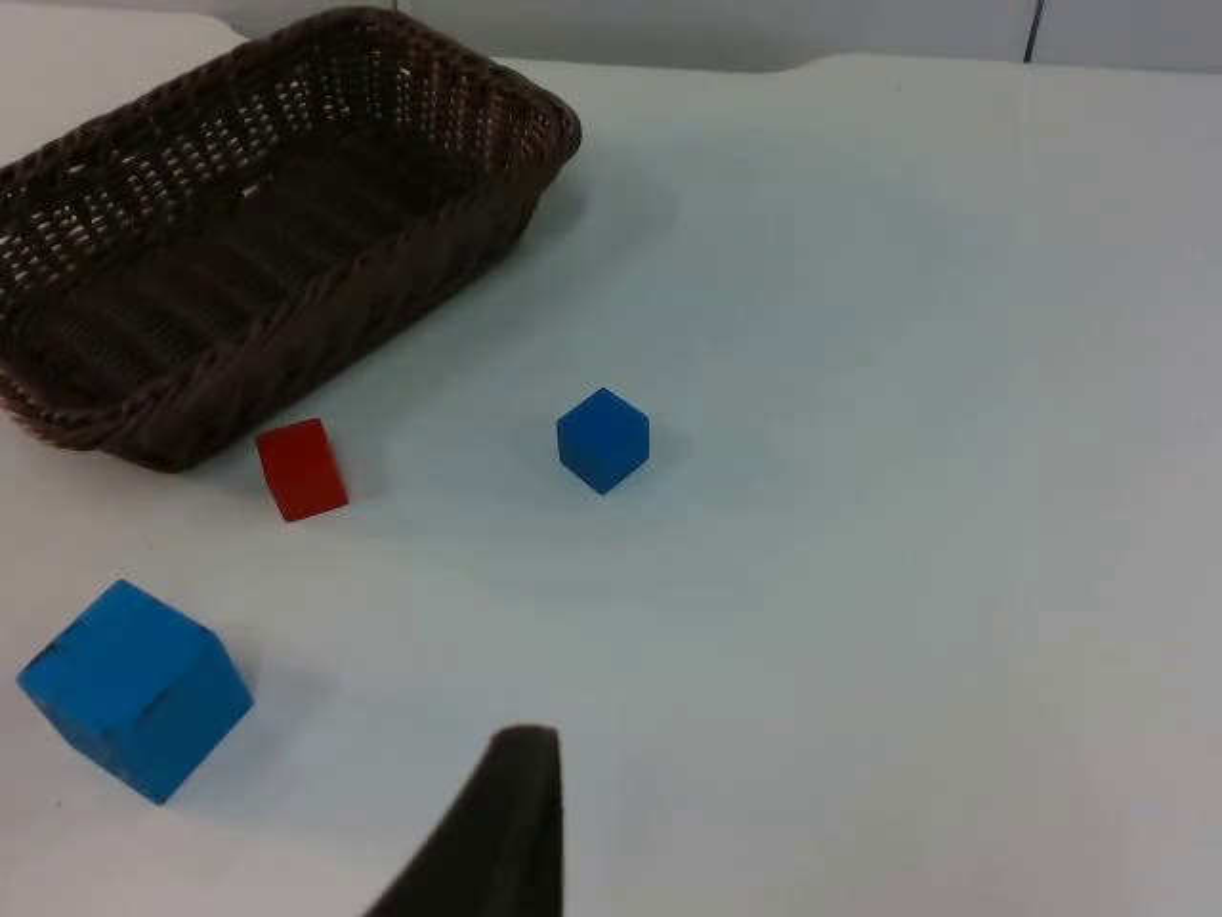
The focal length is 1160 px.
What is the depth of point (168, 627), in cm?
41.3
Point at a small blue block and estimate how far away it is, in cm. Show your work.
Pixel: (606, 440)
Opposite edges: (571, 472), (636, 407)
Size in pixels = sqrt((636 - 571)^2 + (472 - 407)^2) = 92 px
True size ≈ 4.1 cm
Depth = focal length * true size / size in pixels = 1160 * 4.1 / 92 = 51.7 cm
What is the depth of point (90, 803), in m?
0.425
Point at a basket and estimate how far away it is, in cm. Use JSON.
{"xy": [251, 213], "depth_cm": 63.4}
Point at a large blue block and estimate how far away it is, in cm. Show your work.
Pixel: (134, 690)
Opposite edges: (70, 625), (211, 751)
Size in pixels = sqrt((211 - 70)^2 + (751 - 625)^2) = 189 px
True size ≈ 6.7 cm
Depth = focal length * true size / size in pixels = 1160 * 6.7 / 189 = 41.1 cm
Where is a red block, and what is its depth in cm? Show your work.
Pixel: (302, 469)
Opposite edges: (287, 424), (316, 517)
Size in pixels = sqrt((316 - 287)^2 + (517 - 424)^2) = 97 px
True size ≈ 4.2 cm
Depth = focal length * true size / size in pixels = 1160 * 4.2 / 97 = 50.2 cm
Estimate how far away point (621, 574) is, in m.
0.477
